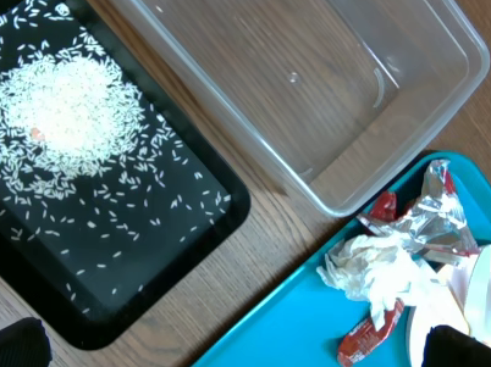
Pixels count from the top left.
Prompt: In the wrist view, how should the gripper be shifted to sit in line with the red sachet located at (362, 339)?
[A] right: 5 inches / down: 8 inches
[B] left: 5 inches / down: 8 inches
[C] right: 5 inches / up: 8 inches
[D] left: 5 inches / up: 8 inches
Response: A

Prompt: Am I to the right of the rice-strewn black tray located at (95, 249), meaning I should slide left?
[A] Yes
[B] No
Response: A

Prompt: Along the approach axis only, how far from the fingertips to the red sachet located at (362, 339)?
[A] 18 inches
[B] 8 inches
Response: B

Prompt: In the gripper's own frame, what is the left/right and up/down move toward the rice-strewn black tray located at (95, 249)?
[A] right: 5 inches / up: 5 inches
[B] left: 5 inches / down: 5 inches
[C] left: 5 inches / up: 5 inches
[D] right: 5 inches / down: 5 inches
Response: B

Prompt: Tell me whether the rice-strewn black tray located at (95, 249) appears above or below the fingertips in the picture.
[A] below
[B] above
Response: B

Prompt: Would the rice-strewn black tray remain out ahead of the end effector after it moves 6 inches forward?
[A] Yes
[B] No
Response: A

